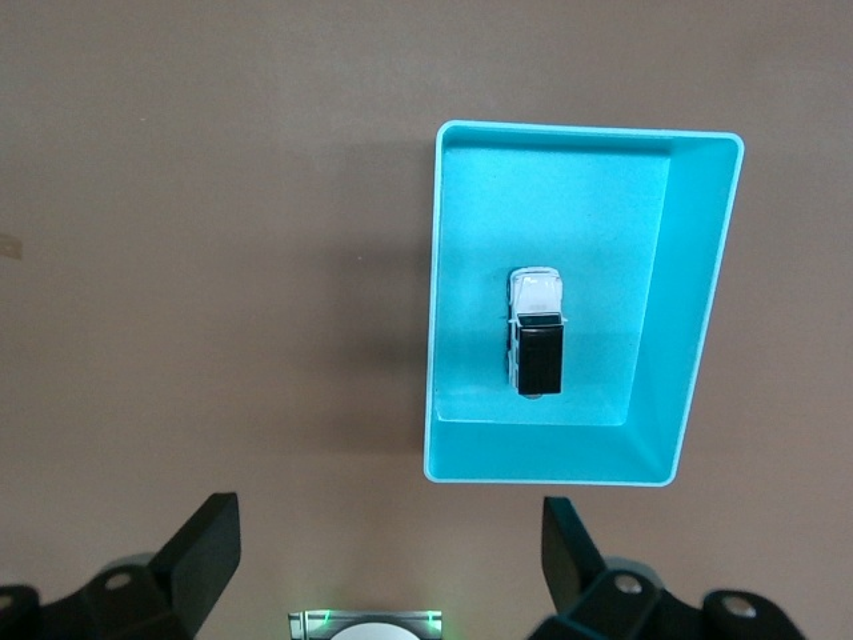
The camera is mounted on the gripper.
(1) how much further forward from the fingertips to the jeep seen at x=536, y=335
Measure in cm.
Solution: Around 32.8 cm
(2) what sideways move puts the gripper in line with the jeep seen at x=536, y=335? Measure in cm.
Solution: Right: 11.5 cm
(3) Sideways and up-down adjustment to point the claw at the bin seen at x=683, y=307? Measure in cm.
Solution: Right: 24.7 cm, up: 3.7 cm
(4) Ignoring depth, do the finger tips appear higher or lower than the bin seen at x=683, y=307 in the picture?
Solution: Lower
